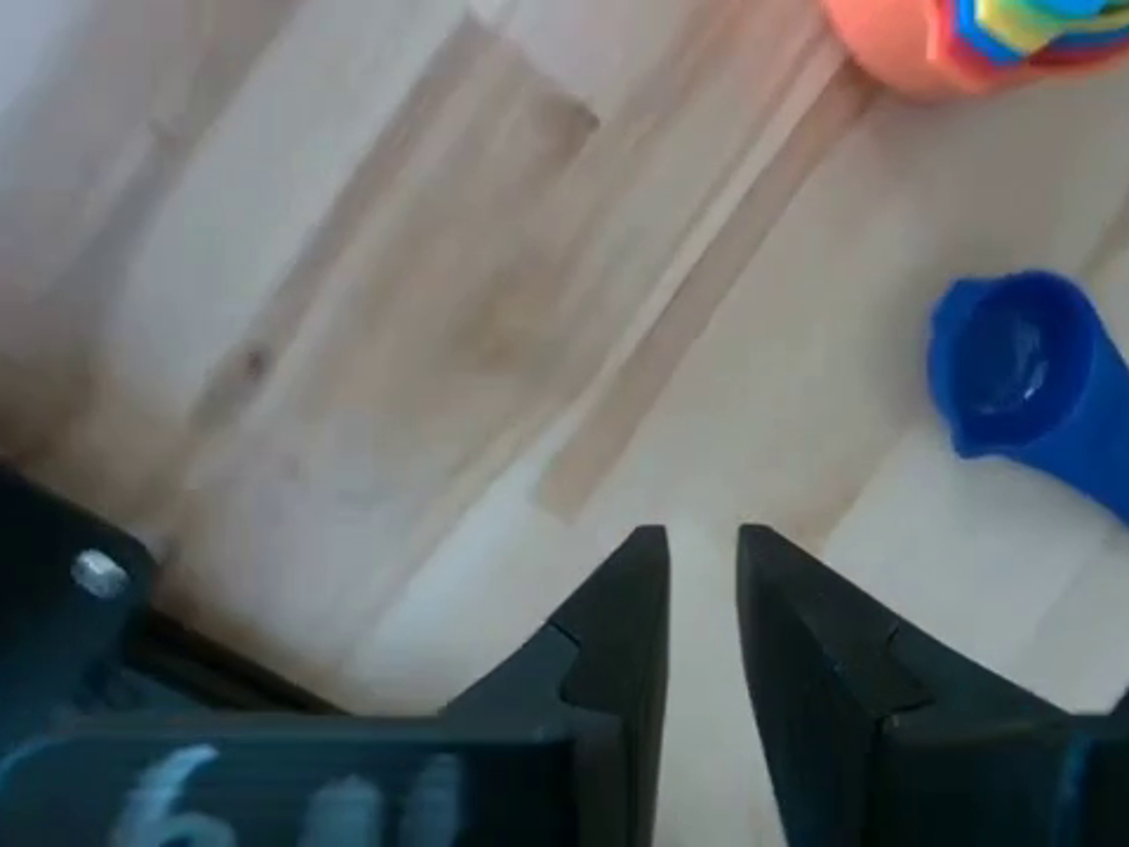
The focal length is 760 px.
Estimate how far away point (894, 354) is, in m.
0.238
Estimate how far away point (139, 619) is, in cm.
19.3
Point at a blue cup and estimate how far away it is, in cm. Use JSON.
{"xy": [1040, 398], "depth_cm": 23.4}
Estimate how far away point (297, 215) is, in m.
0.197
